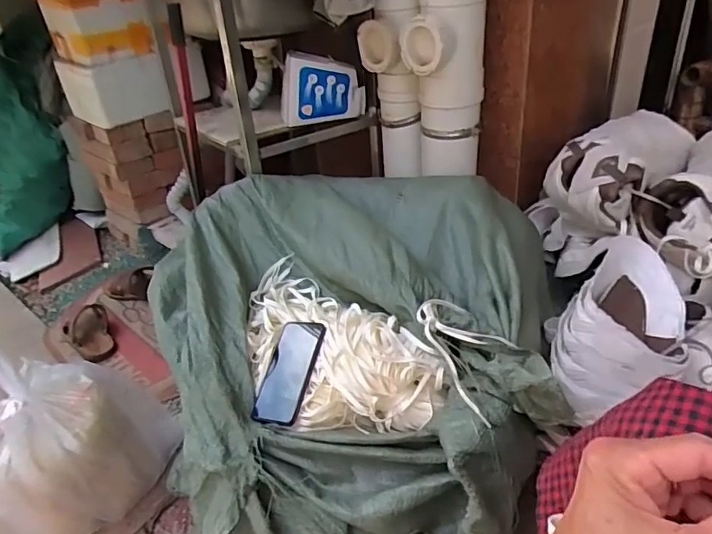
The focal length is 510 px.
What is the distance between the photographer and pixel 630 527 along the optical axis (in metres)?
0.252

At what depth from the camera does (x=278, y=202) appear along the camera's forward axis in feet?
3.067

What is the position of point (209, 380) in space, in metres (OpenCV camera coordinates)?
(-0.212, 0.164, 0.729)

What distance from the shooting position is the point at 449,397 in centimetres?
66.9

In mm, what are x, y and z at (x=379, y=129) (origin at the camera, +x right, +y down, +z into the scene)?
(51, -302, 1114)

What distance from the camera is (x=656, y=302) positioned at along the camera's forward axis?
28.57 inches

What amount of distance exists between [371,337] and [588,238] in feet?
1.509

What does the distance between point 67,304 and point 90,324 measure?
0.743 feet

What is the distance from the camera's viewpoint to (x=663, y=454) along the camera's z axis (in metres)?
0.265

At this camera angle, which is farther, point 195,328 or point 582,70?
point 582,70

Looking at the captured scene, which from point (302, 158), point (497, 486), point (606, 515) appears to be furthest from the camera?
point (302, 158)

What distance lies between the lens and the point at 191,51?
1.361m

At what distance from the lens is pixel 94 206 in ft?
5.652

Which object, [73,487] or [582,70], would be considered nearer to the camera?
[73,487]

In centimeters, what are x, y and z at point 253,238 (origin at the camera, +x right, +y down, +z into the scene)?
(-19.5, -5.3, 95.8)

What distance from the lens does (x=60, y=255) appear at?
1.610 metres

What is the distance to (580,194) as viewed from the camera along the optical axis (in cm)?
80.7

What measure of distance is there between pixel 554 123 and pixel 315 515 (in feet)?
2.824

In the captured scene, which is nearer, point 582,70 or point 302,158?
point 582,70

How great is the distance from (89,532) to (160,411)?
0.202 meters

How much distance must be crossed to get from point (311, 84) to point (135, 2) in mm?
564

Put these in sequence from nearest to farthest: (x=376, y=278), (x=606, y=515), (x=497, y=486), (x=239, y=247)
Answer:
(x=606, y=515), (x=497, y=486), (x=376, y=278), (x=239, y=247)

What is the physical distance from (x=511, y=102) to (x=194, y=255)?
25.34 inches
